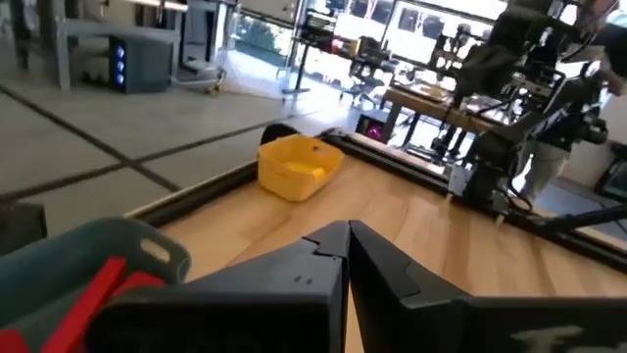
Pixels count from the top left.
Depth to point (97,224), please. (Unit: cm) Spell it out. twenty-eight centimetres
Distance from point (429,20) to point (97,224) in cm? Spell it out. four hundred thirty-eight centimetres
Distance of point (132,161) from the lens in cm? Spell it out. two hundred three centimetres
